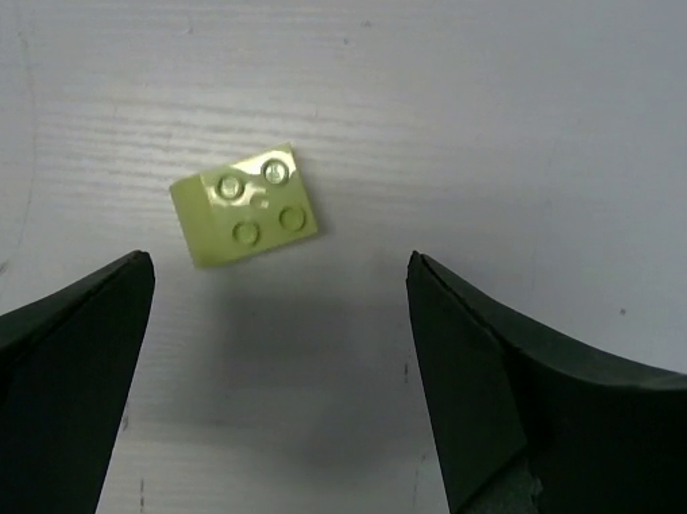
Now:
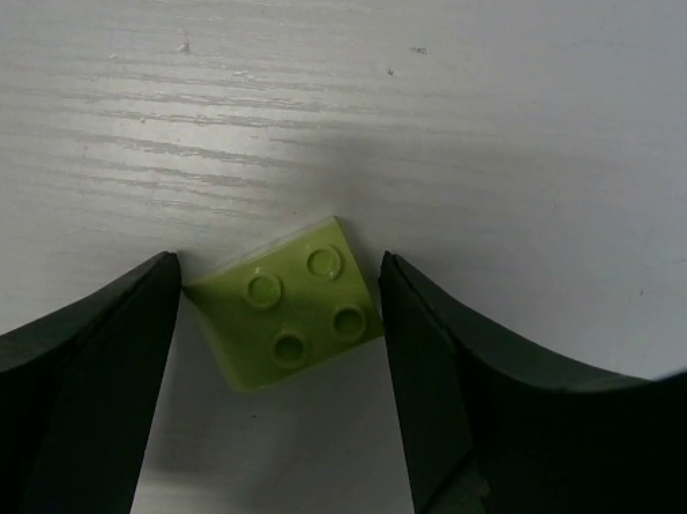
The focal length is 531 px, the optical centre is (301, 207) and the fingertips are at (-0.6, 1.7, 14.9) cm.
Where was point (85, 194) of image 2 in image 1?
[116, 145]
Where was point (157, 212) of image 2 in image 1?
[173, 156]
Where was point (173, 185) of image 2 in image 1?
[183, 135]
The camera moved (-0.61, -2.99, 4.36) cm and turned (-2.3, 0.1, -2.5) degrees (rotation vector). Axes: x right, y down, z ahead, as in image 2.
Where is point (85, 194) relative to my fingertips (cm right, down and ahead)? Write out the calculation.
Match in image 1: (116, 145)
Lens distortion: small
Without the rotation = (116, 145) rotated by (2.3, -0.1, 2.5) degrees = (117, 115)
Shift in y = 115 − 194 = -79 px
Pixels from centre = 115 − 207 = -92 px
Depth = (focal length × move down − pixels from centre × move ahead) ÷ shift = (531 × (-2.99) − (-92) × 4.36) ÷ (-79) = (-1587.69 − (-401.12)) ÷ (-79) = -1186.57 ÷ (-79) = 15.0 cm
Right of the camera = (x − centre x) × depth ÷ focal length = (85 − 301) × 15.0 ÷ 531 = -6.1 cm
Down from the camera = (y − centre y) × depth ÷ focal length = (194 − 207) × 15.0 ÷ 531 = -0.4 cm
From the fingertips = (right, down, depth) − fingertips = (-6.1, -0.4, 15.0) − (-0.6, 1.7, 14.9) = (-5.5, -2.1, 0.1) cm
Would closing now pinch that exact spot? no
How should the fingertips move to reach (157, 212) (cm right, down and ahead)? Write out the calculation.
Match in image 1: (173, 156)
Lens distortion: small
Without the rotation = (173, 156) rotated by (2.3, -0.1, 2.5) degrees = (174, 129)
Shift in y = 129 − 212 = -83 px
Pixels from centre = 129 − 207 = -78 px
Depth = (focal length × move down − pixels from centre × move ahead) ÷ shift = (531 × (-2.99) − (-78) × 4.36) ÷ (-83) = (-1587.69 − (-340.08)) ÷ (-83) = -1247.61 ÷ (-83) = 15.0 cm
Right of the camera = (x − centre x) × depth ÷ focal length = (157 − 301) × 15.0 ÷ 531 = -4.1 cm
Down from the camera = (y − centre y) × depth ÷ focal length = (212 − 207) × 15.0 ÷ 531 = 0.1 cm
From the fingertips = (right, down, depth) − fingertips = (-4.1, 0.1, 15.0) − (-0.6, 1.7, 14.9) = (-3.5, -1.6, 0.1) cm
Would closing now pinch that exact spot? maybe
